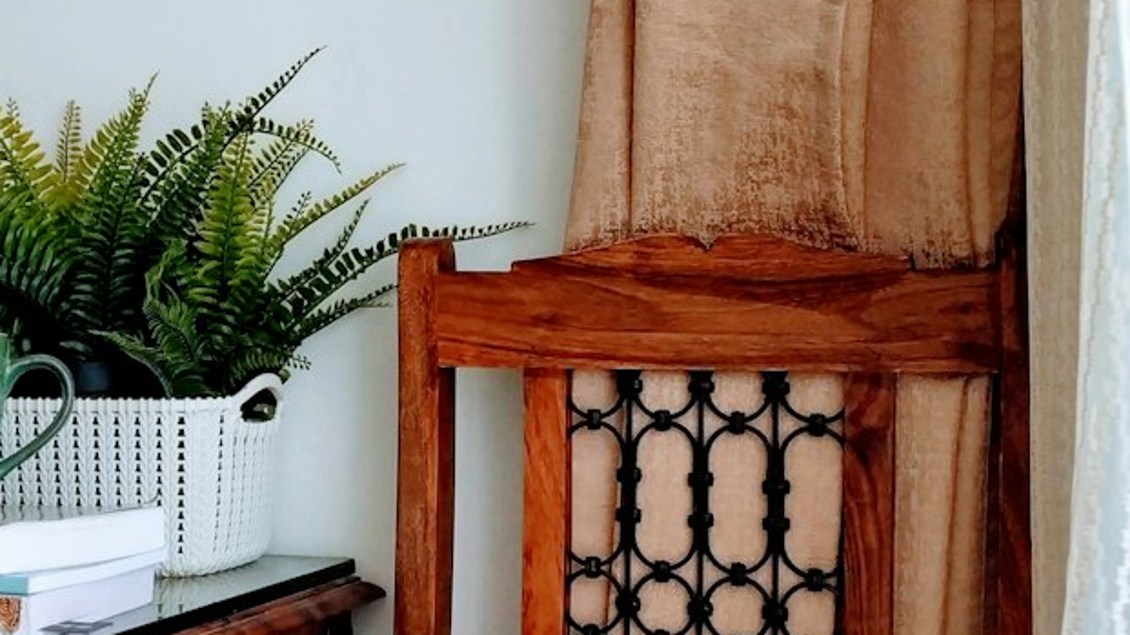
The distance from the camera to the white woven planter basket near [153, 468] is 135.0 centimeters.
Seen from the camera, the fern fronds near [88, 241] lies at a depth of 137.3 centimeters.
